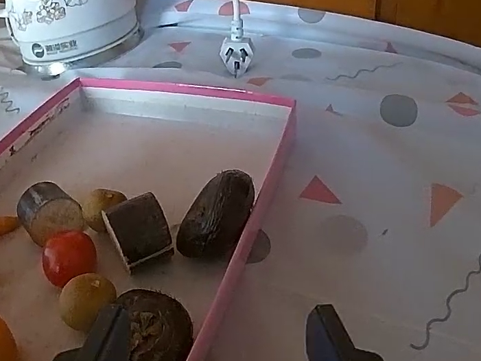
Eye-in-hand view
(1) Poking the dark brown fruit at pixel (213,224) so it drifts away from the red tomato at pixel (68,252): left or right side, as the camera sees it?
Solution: Left.
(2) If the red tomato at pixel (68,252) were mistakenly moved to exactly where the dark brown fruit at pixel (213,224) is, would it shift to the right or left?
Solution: Right.
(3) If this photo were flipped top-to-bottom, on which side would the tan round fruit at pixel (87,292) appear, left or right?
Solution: Left.
